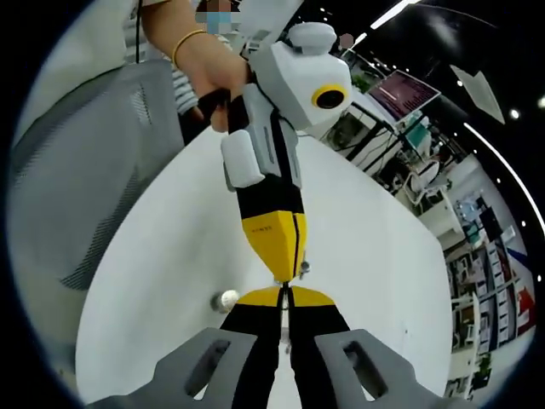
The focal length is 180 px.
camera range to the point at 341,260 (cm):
30.1
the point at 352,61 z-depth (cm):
322.3
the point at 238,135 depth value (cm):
9.3
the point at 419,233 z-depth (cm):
57.8
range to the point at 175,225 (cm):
20.0
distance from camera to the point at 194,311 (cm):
15.9
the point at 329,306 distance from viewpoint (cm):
7.8
